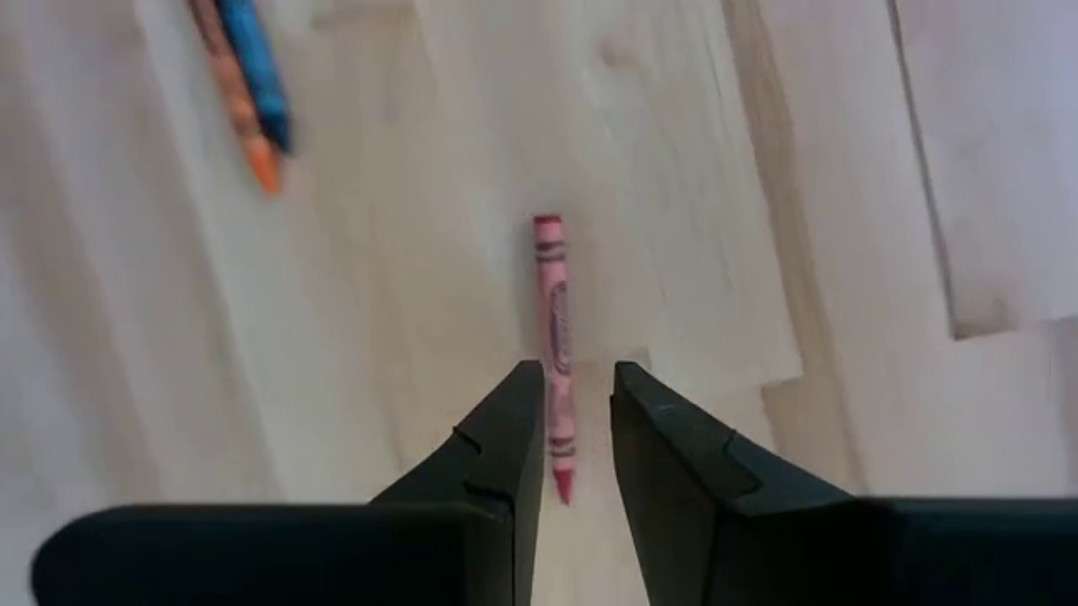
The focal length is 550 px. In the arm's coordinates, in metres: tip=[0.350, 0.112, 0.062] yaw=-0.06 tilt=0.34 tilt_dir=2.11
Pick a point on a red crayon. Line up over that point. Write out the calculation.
Red crayon: pixel (548, 221)
Spot straight below the gripper: (609, 342)
Error right in the picture ~ -0.018 m
Error up in the picture ~ 0.037 m
Picture right, in the arm's axes = (cos(yaw), sin(yaw)) = (cos(-0.06), sin(-0.06)) = (0.998, -0.060)
Picture up, in the arm's axes = (-sin(yaw), cos(yaw)) = (0.060, 0.998)
Move = error right * picture right + error up * picture up = -0.018 * (0.998, -0.060) + 0.037 * (0.060, 0.998) = (-0.016, 0.038) m
Target = tip + move = (0.350, 0.112) + (-0.016, 0.038) = (0.334, 0.150) m
Length of the move = sqrt((-0.016)**2 + 0.038**2) = 0.041 m
Already lined up (within 0.02 m)? 0.041 >= 0.02, so no
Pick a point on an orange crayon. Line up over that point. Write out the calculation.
Orange crayon: pixel (260, 150)
Spot straight below the gripper: (609, 342)
Error right in the picture ~ -0.109 m
Error up in the picture ~ 0.060 m
Picture right, in the arm's axes = (cos(yaw), sin(yaw)) = (cos(-0.06), sin(-0.06)) = (0.998, -0.060)
Picture up, in the arm's axes = (-sin(yaw), cos(yaw)) = (0.060, 0.998)
Move = error right * picture right + error up * picture up = -0.109 * (0.998, -0.060) + 0.060 * (0.060, 0.998) = (-0.105, 0.066) m
Target = tip + move = (0.350, 0.112) + (-0.105, 0.066) = (0.245, 0.178) m
Length of the move = sqrt((-0.105)**2 + 0.066**2) = 0.124 m
Already lined up (within 0.02 m)? 0.124 >= 0.02, so no
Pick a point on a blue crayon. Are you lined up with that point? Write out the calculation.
Blue crayon: pixel (245, 32)
Spot straight below the gripper: (609, 342)
Error right in the picture ~ -0.112 m
Error up in the picture ~ 0.095 m
Picture right, in the arm's axes = (cos(yaw), sin(yaw)) = (cos(-0.06), sin(-0.06)) = (0.998, -0.060)
Picture up, in the arm's axes = (-sin(yaw), cos(yaw)) = (0.060, 0.998)
Move = error right * picture right + error up * picture up = -0.112 * (0.998, -0.060) + 0.095 * (0.060, 0.998) = (-0.106, 0.102) m
Target = tip + move = (0.350, 0.112) + (-0.106, 0.102) = (0.244, 0.214) m
Length of the move = sqrt((-0.106)**2 + 0.102**2) = 0.147 m
Lined up (within 0.02 m)? 0.147 >= 0.02, so no
